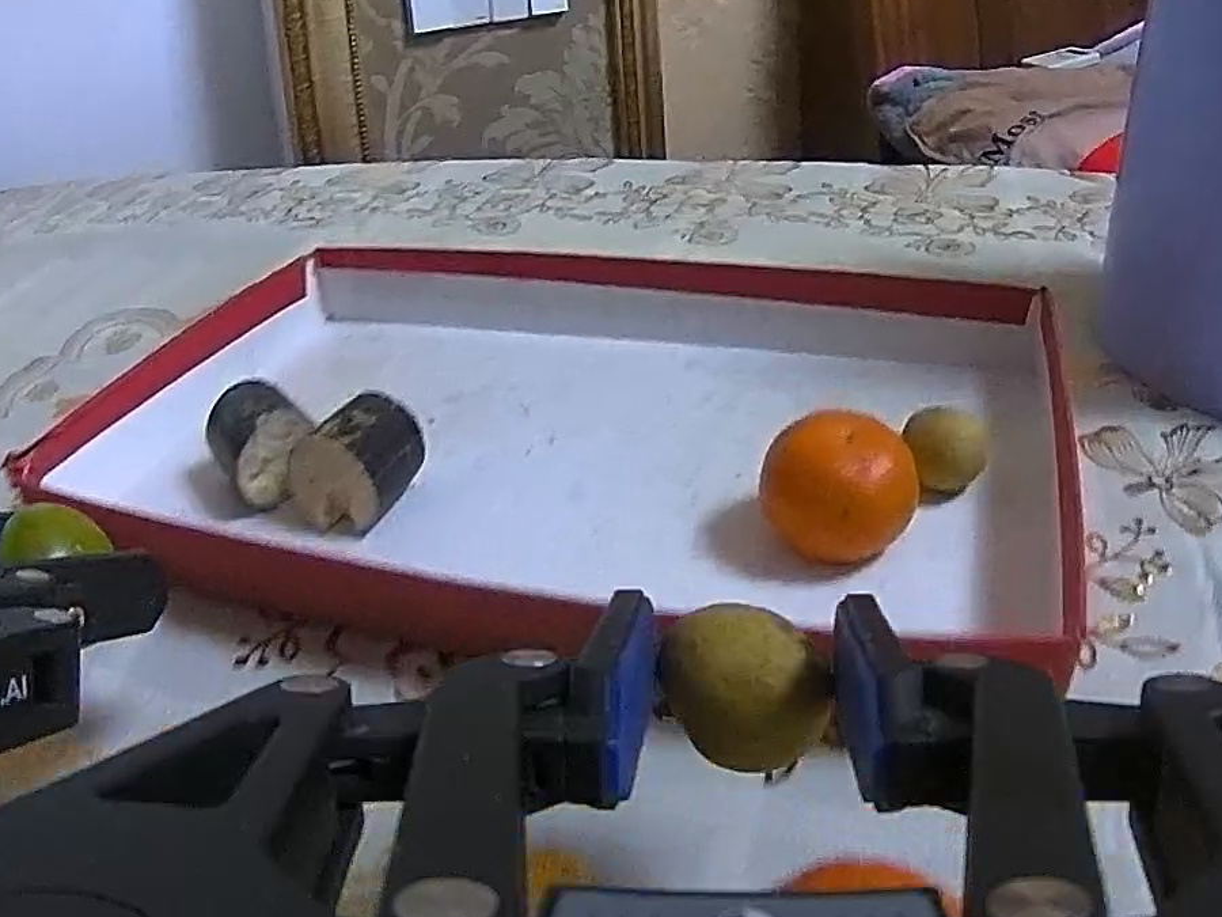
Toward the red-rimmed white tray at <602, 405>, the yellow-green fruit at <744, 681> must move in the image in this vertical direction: up.
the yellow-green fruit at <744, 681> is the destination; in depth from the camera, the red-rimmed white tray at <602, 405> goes closer
